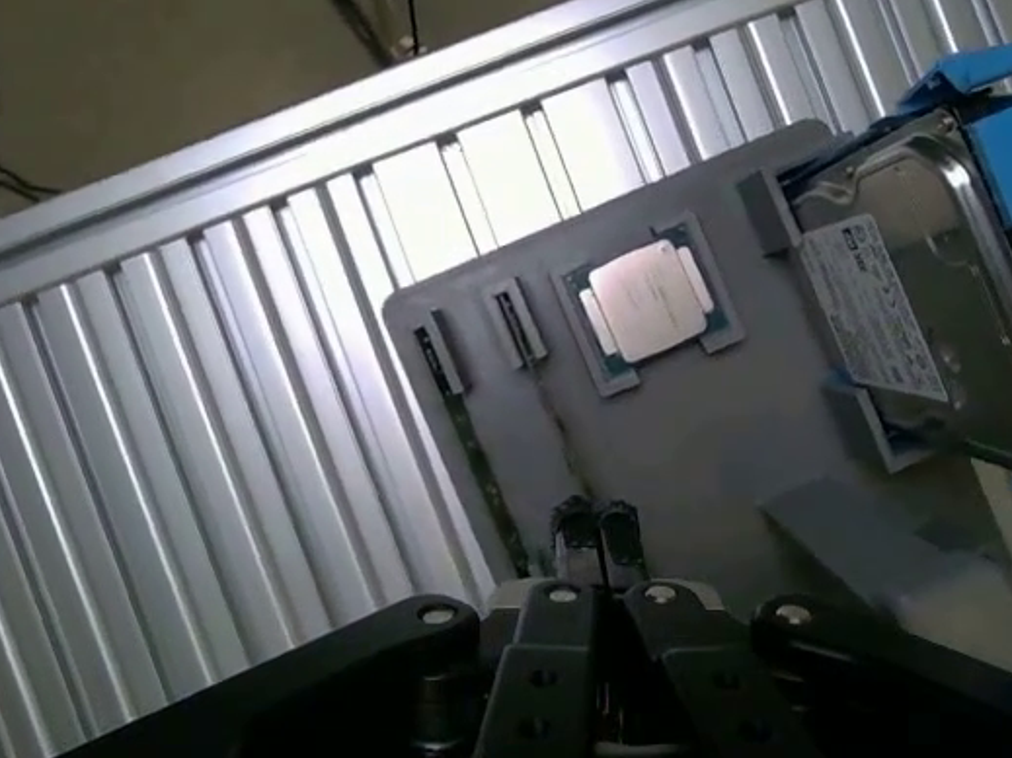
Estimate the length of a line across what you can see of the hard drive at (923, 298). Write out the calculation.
Real span ≈ 9.8 cm
Edges: (861, 147), (991, 460)
Apparent span = √((991 − 861)² + (460 − 147)²) = 339 px
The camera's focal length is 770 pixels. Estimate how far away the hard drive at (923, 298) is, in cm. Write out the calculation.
Depth = focal length × real span ÷ apparent span = 770 × 9.8 ÷ 339 = 22.3 cm
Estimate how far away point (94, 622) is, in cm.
33.7
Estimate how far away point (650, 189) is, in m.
0.327
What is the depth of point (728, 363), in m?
0.324
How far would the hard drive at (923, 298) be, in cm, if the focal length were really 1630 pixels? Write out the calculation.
Depth = focal length × real span ÷ apparent span = 1630 × 9.8 ÷ 339 = 47.1 cm
